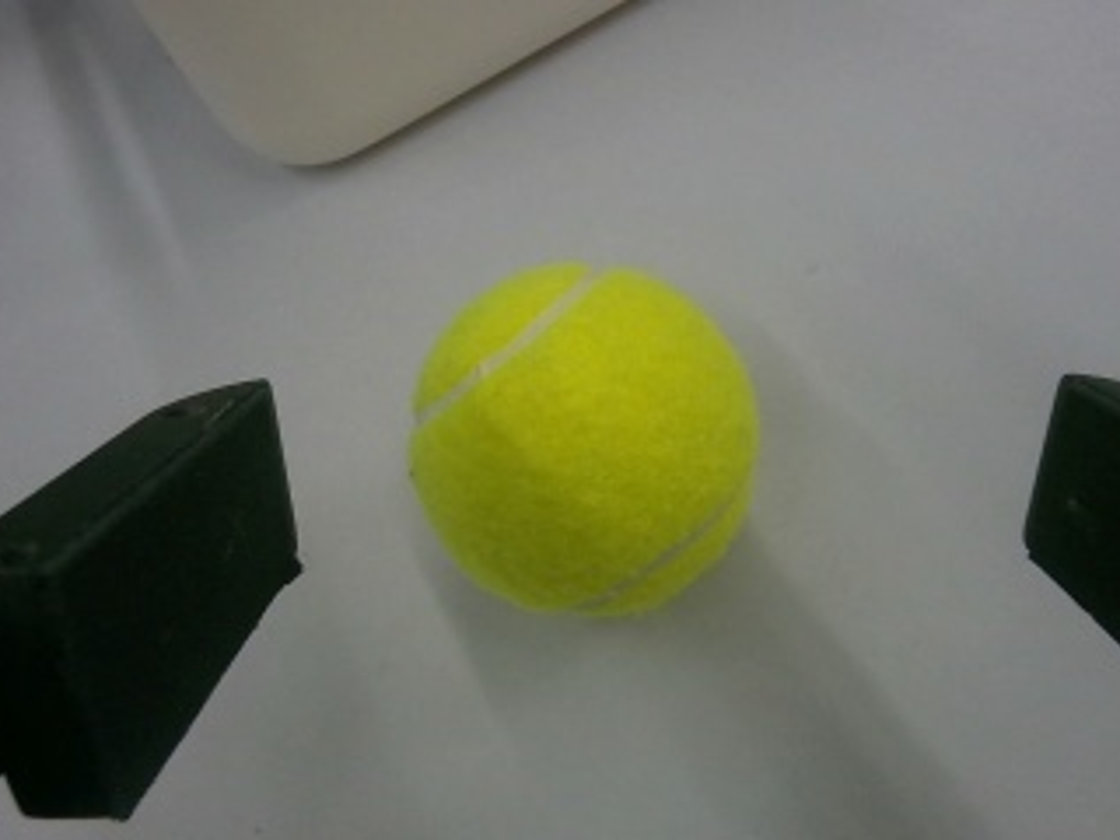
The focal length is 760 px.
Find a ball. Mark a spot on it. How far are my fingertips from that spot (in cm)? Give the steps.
Where the fingertips would meet: pixel (664, 464), depth ~ 11.2 cm
Ball: pixel (586, 421), depth ~ 11.9 cm
Forward = object depth - fingertip depth = 11.9 - 11.2 = 0.7 cm
Right of the fingertips ~ -1.2 cm
Down from the fingertips ~ -0.6 cm
Total distance = sqrt(forward**2 + right**2 + down**2) = sqrt(0.7**2 + (-1.2)**2 + (-0.6)**2) = 1.5 cm
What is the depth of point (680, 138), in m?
0.241
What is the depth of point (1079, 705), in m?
0.143
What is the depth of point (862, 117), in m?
0.234
